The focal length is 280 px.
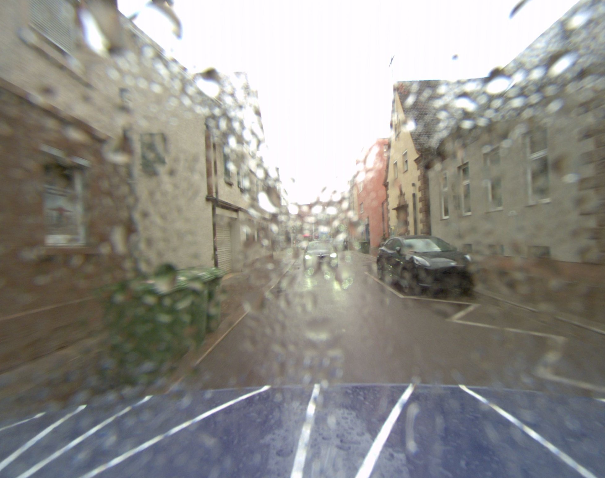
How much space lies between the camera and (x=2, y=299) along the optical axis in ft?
11.9

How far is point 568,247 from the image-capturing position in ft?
23.2

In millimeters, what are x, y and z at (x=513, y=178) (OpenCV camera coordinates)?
(7029, -1996, 8984)

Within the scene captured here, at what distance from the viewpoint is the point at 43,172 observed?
14.9 ft

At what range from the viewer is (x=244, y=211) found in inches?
600

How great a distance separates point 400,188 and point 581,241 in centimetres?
1370

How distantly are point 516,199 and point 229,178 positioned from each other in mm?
11069

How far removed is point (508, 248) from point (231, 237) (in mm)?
11530

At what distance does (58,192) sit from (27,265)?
7.24 ft

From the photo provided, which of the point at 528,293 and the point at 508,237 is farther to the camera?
the point at 508,237

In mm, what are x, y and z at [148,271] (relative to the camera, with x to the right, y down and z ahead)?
(-5493, 1169, 10433)

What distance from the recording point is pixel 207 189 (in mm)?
10410

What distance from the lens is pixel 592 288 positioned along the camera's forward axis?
6.44 metres

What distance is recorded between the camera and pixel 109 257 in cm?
541

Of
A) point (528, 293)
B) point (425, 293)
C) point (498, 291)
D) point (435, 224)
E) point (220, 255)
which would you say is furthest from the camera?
point (435, 224)

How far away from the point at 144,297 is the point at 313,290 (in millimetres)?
6575

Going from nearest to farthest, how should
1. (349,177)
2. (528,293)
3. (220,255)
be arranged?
(528,293)
(220,255)
(349,177)

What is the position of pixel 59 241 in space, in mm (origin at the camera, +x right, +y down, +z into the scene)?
(-3763, 40, 4620)

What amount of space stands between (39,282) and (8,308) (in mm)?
465

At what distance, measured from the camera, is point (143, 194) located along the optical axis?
10.4 m

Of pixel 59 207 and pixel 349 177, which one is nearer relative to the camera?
pixel 59 207

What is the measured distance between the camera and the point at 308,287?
9.89 m
